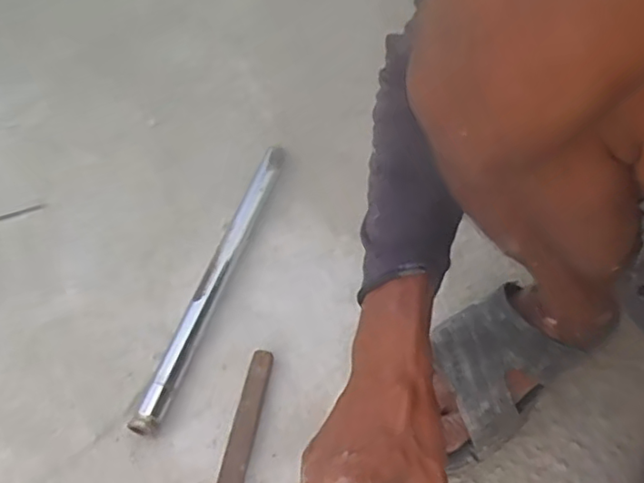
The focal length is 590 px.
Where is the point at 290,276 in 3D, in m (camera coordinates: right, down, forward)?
(-0.034, 0.037, 0.631)

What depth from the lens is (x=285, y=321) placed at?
0.602 m

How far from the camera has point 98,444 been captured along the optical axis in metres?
0.527

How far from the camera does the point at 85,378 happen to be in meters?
0.572

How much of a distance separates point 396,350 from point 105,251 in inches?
16.50

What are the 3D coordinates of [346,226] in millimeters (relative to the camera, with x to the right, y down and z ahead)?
(28, -17, 673)

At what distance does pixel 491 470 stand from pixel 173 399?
11.49 inches

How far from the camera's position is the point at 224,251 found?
62.4 centimetres

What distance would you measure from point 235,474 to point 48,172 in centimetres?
43.1

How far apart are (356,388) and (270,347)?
239mm

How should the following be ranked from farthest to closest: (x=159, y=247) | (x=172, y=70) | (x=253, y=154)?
(x=172, y=70)
(x=253, y=154)
(x=159, y=247)

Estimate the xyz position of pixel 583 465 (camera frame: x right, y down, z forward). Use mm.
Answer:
(230, 197, 523)

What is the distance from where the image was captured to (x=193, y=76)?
2.704ft

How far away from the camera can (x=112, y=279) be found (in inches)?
25.14

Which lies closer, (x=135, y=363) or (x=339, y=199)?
(x=135, y=363)

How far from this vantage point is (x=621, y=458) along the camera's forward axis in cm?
52.2

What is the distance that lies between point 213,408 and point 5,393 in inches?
7.74

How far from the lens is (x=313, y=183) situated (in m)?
0.697

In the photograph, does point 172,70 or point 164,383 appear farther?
point 172,70

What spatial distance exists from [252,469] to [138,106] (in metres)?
0.503

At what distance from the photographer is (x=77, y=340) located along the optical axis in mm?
596

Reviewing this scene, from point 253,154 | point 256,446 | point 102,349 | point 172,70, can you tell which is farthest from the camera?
point 172,70

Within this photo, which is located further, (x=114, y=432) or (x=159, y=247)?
(x=159, y=247)
